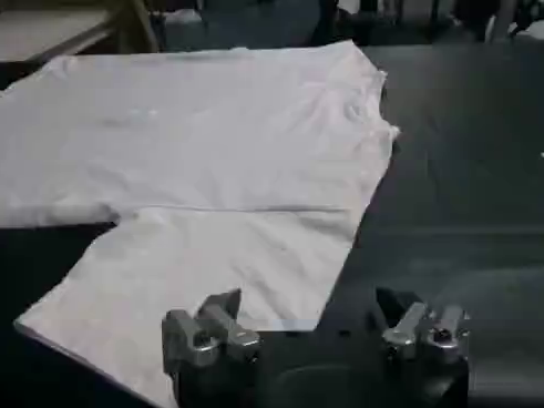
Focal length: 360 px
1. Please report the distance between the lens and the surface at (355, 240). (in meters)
~0.278 m.
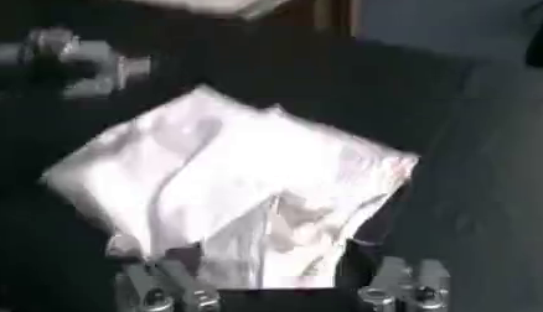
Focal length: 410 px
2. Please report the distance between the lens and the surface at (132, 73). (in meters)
~0.371 m.
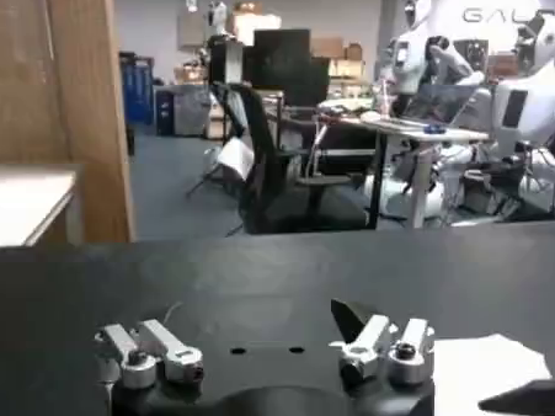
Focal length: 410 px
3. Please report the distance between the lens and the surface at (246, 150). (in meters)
~3.900 m.
